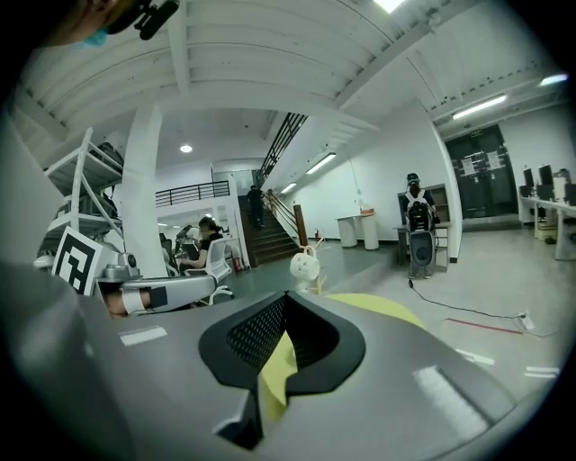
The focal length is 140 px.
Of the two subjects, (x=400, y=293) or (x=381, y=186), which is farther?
(x=381, y=186)

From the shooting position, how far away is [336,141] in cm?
289.1

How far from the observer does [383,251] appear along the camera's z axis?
86.36 inches

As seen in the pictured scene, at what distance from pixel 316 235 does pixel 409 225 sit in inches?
135.72

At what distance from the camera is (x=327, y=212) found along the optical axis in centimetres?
423.7

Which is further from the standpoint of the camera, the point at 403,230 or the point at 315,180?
the point at 315,180

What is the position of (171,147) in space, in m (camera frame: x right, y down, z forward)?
(-5.303, -3.577, 4.490)

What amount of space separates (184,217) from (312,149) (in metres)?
6.470

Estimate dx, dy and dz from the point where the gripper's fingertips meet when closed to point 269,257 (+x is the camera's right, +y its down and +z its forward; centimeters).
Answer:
(-44.6, 73.0, 312.1)

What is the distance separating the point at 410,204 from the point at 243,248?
3.064 m

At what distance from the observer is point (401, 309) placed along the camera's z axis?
1.344ft

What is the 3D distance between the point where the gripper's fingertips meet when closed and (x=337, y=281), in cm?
179.5

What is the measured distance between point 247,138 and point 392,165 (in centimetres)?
679.2

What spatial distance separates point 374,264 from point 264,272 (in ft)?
6.326

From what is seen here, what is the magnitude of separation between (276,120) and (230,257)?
6020 mm

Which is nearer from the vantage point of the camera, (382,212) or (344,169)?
(382,212)

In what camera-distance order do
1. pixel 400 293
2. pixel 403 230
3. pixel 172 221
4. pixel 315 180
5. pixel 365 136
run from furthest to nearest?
1. pixel 172 221
2. pixel 315 180
3. pixel 365 136
4. pixel 403 230
5. pixel 400 293

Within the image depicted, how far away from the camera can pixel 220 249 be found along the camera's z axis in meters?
1.617

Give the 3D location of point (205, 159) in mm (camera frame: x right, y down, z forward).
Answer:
(-3931, -3149, 5503)

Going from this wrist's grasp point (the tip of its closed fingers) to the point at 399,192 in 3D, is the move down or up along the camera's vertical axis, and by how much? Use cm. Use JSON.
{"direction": "up", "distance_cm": 69.8}

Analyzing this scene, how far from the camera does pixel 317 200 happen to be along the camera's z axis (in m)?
4.595

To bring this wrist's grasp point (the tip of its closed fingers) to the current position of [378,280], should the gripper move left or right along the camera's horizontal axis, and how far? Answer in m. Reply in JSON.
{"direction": "right", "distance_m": 1.419}

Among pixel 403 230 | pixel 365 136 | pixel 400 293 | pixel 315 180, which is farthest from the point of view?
pixel 315 180

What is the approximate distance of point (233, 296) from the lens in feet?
5.375

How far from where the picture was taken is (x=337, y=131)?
2.477 m

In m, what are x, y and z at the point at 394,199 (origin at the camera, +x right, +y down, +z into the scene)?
(2.107, -0.522, 2.251)

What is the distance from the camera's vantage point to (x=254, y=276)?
7.654 ft
